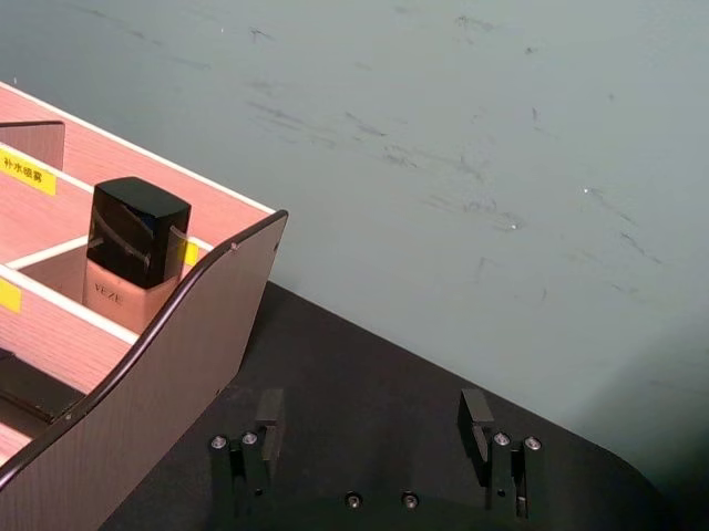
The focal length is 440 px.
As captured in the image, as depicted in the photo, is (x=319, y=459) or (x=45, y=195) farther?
(x=319, y=459)

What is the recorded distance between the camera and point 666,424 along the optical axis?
0.418 metres

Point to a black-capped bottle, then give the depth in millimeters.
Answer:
[131,249], 199 millimeters

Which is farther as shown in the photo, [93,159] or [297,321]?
[297,321]

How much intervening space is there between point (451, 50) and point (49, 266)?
32.1cm

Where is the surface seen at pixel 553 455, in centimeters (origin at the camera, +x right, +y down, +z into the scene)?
(17.9, 16.8, 38.4)

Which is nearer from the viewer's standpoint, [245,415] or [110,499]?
[110,499]

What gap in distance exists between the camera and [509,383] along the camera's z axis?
17.62 inches

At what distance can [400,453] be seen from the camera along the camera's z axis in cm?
32.0

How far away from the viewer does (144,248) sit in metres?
0.197

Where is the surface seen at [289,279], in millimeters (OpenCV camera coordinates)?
(-67, 15, 476)

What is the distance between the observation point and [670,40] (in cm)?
30.9

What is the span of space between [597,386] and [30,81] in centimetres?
68.2

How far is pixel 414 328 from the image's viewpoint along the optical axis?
45.5 cm

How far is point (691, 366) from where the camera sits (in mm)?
390

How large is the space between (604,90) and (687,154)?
0.080 metres

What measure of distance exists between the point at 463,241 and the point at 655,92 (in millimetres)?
183

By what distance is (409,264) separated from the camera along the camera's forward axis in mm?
431
